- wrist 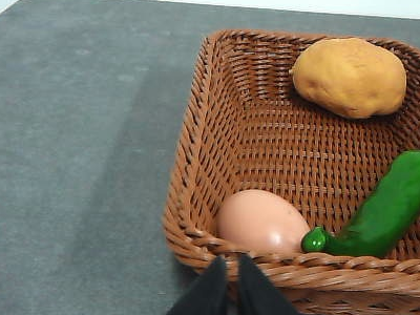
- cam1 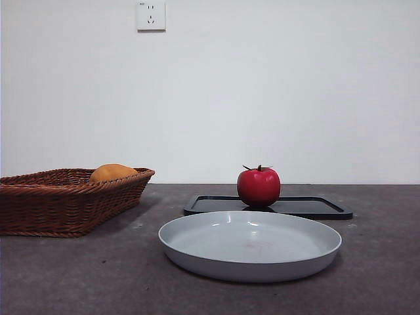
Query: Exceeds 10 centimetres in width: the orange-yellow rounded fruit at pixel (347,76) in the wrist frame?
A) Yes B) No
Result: B
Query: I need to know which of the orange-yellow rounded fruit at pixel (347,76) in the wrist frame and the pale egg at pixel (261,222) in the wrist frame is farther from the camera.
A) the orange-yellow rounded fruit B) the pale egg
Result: A
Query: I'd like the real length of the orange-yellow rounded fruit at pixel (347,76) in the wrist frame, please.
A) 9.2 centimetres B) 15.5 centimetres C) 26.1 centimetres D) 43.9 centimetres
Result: A
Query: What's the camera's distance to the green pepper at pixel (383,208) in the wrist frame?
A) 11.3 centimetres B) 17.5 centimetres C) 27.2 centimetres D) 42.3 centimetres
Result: C
